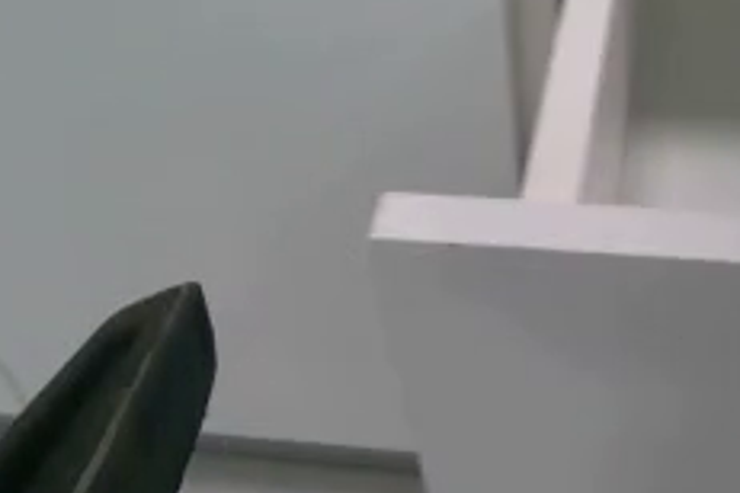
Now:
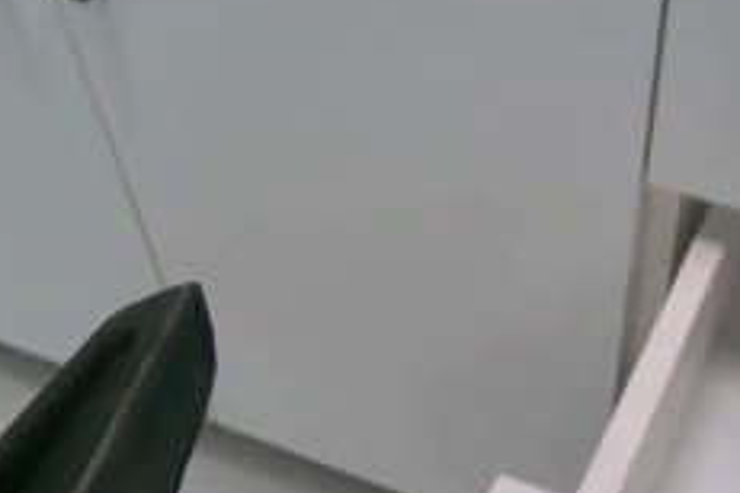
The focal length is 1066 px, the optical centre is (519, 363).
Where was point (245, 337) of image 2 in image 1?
[29, 271]
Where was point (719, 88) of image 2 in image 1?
out of view
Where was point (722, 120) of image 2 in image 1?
out of view
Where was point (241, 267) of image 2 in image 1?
out of view
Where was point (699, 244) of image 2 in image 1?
out of view
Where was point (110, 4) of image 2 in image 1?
out of view
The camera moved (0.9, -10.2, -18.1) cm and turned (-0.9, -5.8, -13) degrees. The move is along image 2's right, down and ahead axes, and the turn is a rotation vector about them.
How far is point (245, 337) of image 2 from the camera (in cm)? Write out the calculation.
In image 1: (29, 271)
Lens distortion: small
With the camera's turn undone = (29, 271) rotated by (0.9, 5.8, 13) degrees = (186, 166)
Shift in y = 166 - 337 = -171 px
Pixels from centre = 166 - 363 = -197 px
Depth = (focal length * move down - pixels from centre * move ahead) / shift = (1066 * (-10.2) - (-197) * (-18.1)) / (-171) = (-10873.2 - 3565.7) / (-171) = -14438.9 / (-171) = 84.4 cm
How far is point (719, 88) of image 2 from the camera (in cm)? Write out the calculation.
In image 1: out of view, so can't triangulate
Depth by eye: about 50.4 cm
